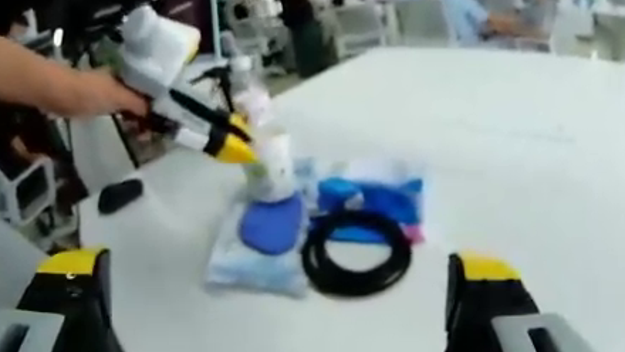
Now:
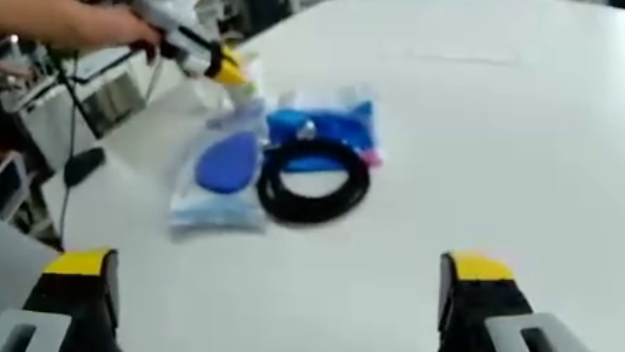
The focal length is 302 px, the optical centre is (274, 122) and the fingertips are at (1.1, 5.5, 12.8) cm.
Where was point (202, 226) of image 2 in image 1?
[242, 285]
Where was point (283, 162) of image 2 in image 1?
[329, 231]
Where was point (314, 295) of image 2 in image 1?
out of view
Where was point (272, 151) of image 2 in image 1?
[318, 218]
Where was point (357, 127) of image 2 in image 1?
[404, 202]
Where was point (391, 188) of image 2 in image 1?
[433, 267]
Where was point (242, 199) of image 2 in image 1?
[285, 263]
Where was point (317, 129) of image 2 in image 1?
[365, 201]
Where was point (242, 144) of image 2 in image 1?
[288, 206]
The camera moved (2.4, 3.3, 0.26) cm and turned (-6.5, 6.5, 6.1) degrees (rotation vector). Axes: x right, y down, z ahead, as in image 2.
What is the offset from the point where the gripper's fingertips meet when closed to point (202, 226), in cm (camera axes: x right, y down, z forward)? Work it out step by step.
In image 1: (242, 285)
Lens distortion: too large to triangulate
Estimated depth ~ 28.7 cm
Right of the camera ~ -7.3 cm
Down from the camera ~ 10.5 cm
From the fingertips = (right, down, depth) - fingertips = (-7.3, 10.5, 28.7) - (1.1, 5.5, 12.8) = (-8.4, 5.0, 15.9) cm
Between the fingers? no
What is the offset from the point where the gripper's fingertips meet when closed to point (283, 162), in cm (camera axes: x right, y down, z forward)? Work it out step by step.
In image 1: (329, 231)
Lens distortion: too large to triangulate
Estimated depth ~ 31.4 cm
Right of the camera = (x - centre x) * depth / focal length = (283 - 274) * 31.4 / 302 = 0.9 cm
Down from the camera = (y - centre y) * depth / focal length = (162 - 122) * 31.4 / 302 = 4.2 cm
From the fingertips = (right, down, depth) - fingertips = (0.9, 4.2, 31.4) - (1.1, 5.5, 12.8) = (-0.2, -1.3, 18.6) cm
Between the fingers? no
